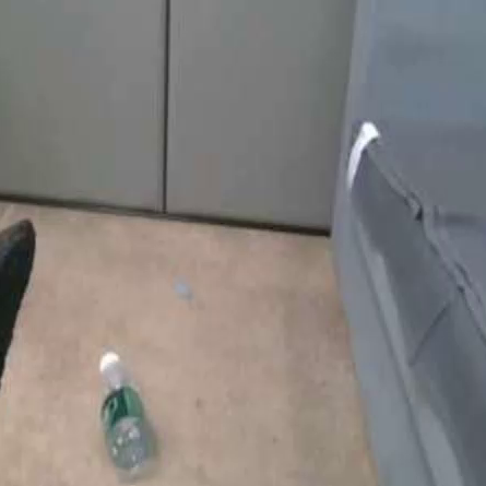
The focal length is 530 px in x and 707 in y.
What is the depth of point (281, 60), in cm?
117.0
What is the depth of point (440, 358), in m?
0.51
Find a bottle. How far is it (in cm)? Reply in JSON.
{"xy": [128, 431], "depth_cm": 72.6}
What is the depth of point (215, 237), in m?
1.26
